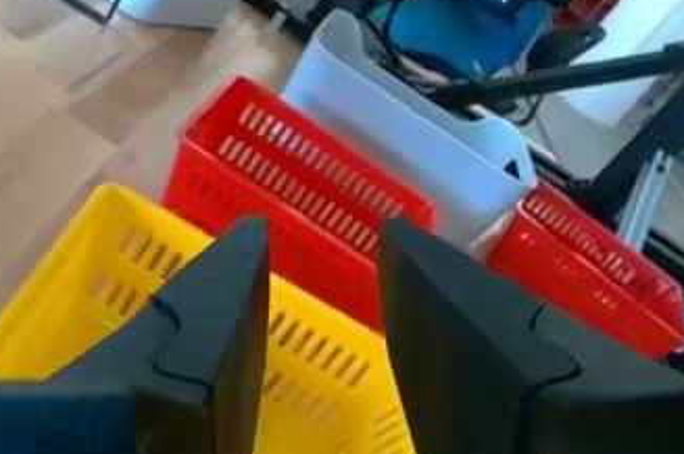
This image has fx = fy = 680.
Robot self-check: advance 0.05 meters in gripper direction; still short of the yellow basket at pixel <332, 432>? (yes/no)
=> Yes.
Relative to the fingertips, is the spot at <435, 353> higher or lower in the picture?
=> Lower.
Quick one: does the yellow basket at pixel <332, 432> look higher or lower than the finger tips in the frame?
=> Lower.
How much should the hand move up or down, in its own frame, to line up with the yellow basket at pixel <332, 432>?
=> Down 0.164 meters.
